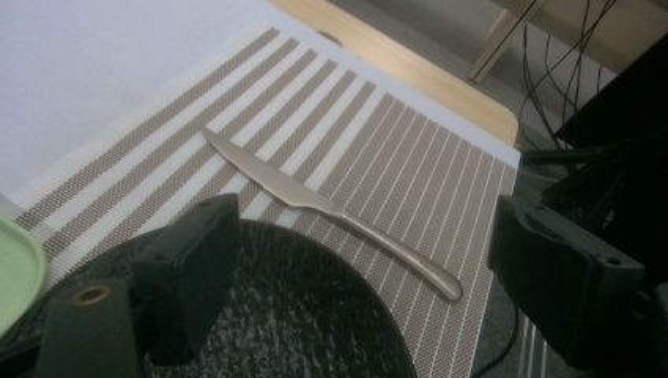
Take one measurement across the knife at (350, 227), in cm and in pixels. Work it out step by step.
Actual size ≈ 21.8 cm
Edges: (210, 144), (462, 294)
Size in pixels = √((462 - 210)² + (294 - 144)²) = 293 px
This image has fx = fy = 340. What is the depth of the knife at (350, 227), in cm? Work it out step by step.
Distance from the camera = focal length × actual size / size in pixels = 340 × 21.8 / 293 = 25.3 cm
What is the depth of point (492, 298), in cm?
26.6
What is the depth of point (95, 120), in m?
0.247
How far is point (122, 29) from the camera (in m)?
0.300
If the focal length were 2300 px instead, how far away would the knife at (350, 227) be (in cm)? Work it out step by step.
Distance from the camera = focal length × actual size / size in pixels = 2300 × 21.8 / 293 = 171.1 cm
